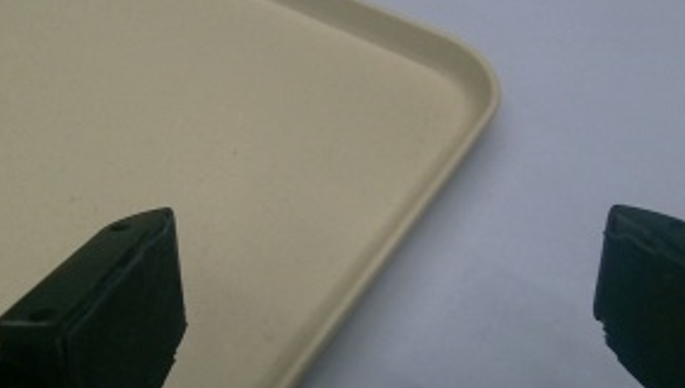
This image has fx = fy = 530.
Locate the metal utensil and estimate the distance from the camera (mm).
I don't see a metal utensil.
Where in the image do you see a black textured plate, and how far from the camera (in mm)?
I'd need a view that shows the black textured plate, and this one doesn't.
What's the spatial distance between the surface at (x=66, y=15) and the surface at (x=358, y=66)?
Around 117 millimetres, point to point.
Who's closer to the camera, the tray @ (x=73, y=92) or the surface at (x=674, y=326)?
I'd say the surface at (x=674, y=326).
